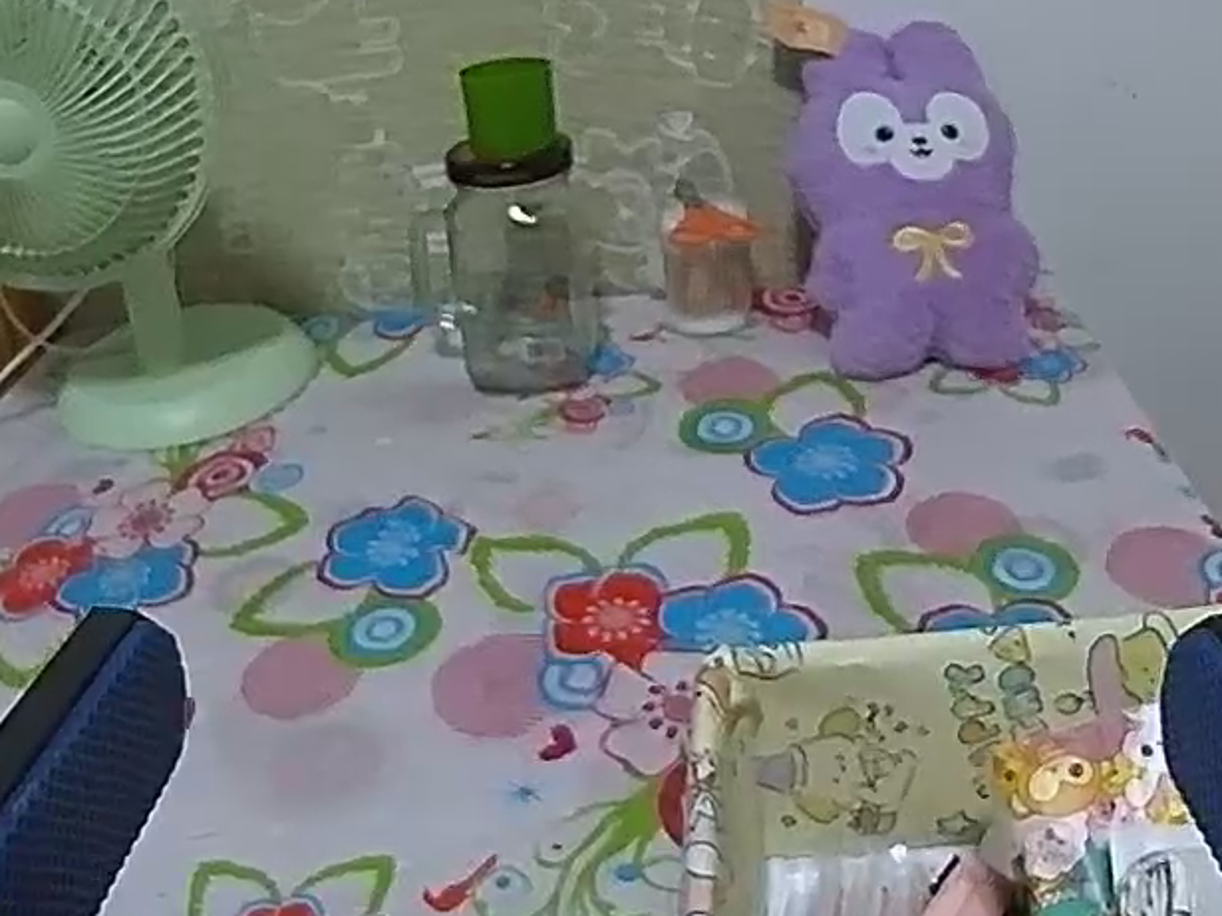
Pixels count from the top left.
Pushing the pale green cartoon-print box seen at [839, 742] to the purple plush bunny moves it, in depth from the camera, farther
Toward the purple plush bunny, the pale green cartoon-print box seen at [839, 742] must move in the image in this vertical direction: up.
the way the purple plush bunny has to move sideways to be horizontally centred in the shot: left.
